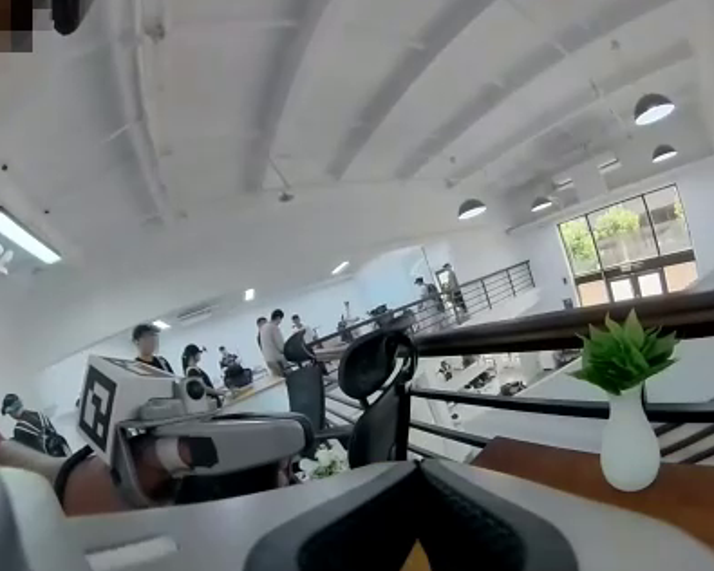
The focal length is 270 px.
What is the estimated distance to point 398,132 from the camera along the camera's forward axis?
14.200ft

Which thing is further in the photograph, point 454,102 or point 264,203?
point 264,203

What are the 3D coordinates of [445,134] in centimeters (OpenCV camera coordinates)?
(144.6, -272.7, 449.0)

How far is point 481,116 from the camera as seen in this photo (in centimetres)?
383.9

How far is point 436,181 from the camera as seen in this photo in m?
5.872

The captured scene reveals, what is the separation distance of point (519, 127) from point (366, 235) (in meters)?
3.632

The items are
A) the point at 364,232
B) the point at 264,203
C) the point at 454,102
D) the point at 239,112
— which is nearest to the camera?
the point at 239,112

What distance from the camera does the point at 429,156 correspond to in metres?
4.893

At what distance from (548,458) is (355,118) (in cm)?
441.6

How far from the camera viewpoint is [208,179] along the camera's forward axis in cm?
373.7

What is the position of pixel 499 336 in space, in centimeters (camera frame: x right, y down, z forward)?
(35.2, 12.3, 61.0)

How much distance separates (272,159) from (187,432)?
4312mm

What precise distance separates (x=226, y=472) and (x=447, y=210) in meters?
6.472

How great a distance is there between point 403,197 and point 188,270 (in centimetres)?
409.8

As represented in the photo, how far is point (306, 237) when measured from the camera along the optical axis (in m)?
4.879

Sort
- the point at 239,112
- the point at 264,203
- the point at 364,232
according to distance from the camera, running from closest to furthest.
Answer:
the point at 239,112
the point at 264,203
the point at 364,232

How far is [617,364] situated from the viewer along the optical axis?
0.809ft

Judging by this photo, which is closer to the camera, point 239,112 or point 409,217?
point 239,112

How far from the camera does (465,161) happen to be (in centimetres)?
541.8

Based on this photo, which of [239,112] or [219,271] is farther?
[219,271]

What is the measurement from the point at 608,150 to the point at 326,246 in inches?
244.44

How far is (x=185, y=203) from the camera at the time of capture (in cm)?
392.1

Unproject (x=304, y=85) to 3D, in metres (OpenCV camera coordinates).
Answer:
(-0.617, -2.077, 2.664)
